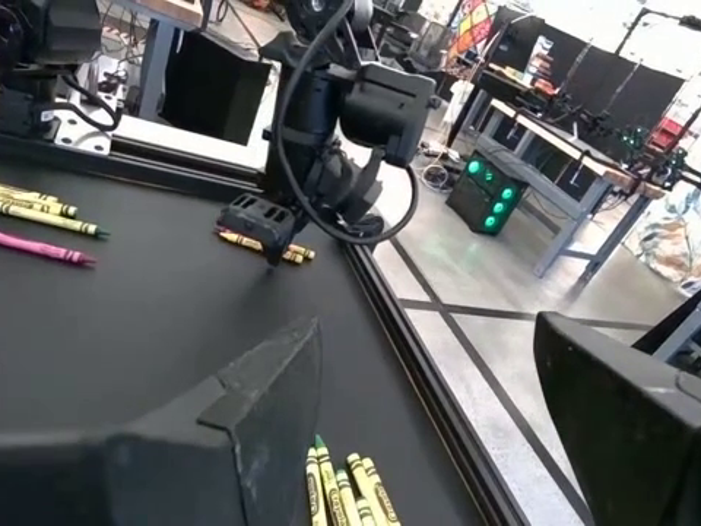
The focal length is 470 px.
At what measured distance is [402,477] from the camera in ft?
1.147

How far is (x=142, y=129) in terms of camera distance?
0.656m

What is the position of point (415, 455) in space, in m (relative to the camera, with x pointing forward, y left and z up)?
(0.372, -0.052, -0.152)

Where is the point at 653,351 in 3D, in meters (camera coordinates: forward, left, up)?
(2.758, -1.848, -0.539)

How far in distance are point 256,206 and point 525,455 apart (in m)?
1.637

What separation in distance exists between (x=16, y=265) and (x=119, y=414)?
0.162m

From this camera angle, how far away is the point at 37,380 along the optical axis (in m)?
0.309

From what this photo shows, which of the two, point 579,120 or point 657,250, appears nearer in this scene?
point 579,120

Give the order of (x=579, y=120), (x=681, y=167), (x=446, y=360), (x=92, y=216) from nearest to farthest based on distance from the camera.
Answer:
(x=92, y=216), (x=446, y=360), (x=681, y=167), (x=579, y=120)

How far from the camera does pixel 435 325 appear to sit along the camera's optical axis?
218.2cm

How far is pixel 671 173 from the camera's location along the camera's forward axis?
317.5 cm

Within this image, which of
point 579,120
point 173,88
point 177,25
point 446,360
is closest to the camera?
point 177,25

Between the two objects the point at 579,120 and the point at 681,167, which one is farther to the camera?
the point at 579,120

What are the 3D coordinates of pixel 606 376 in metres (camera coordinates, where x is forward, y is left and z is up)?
(0.071, -0.040, -0.018)

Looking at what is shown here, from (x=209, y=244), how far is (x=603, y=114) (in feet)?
12.242

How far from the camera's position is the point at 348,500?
0.310 metres

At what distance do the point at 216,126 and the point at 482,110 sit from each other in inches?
88.71

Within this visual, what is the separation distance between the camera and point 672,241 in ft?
13.477

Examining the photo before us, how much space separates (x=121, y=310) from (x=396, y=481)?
0.248m

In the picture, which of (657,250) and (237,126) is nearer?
(237,126)

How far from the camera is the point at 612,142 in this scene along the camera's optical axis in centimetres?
331.4

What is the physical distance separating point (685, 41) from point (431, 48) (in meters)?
2.154

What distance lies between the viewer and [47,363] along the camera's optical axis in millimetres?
322
